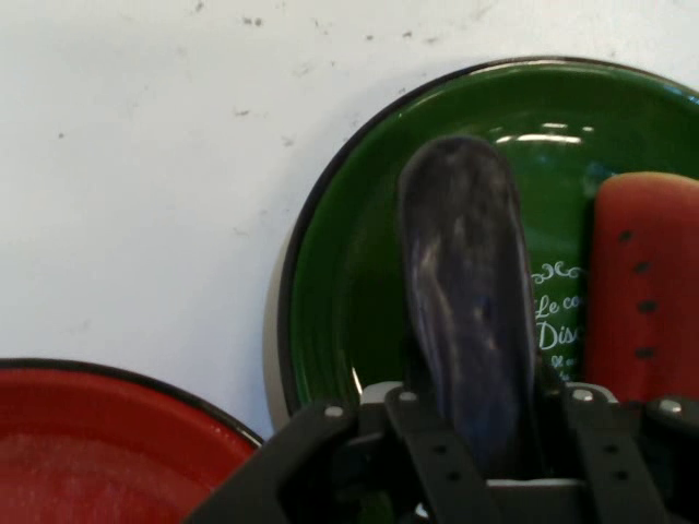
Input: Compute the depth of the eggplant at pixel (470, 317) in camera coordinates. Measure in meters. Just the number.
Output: 0.161
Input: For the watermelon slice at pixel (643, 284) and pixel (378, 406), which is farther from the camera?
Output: watermelon slice at pixel (643, 284)
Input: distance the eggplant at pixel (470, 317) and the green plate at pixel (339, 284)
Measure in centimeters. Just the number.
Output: 10.1
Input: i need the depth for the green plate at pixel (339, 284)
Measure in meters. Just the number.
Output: 0.256
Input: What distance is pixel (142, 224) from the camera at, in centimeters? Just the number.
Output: 27.4
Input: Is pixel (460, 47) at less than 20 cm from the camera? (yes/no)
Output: no
